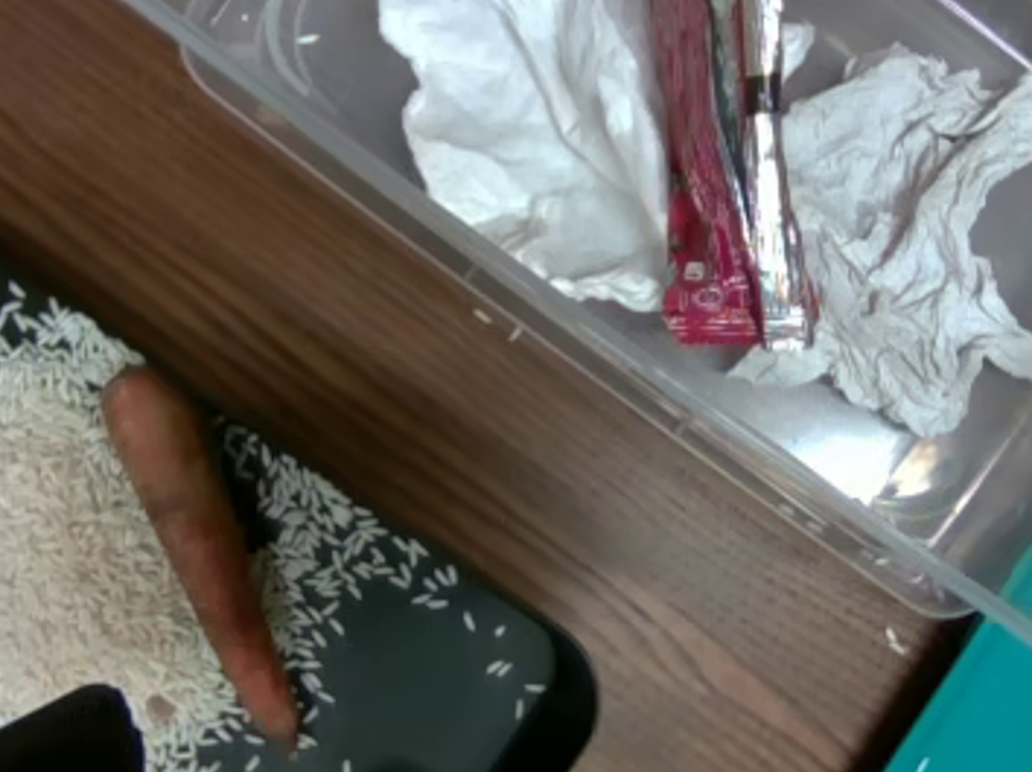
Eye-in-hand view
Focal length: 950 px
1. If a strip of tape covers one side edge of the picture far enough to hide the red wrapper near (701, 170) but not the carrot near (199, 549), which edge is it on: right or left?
Right.
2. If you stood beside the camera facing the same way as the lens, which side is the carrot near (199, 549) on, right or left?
Left.
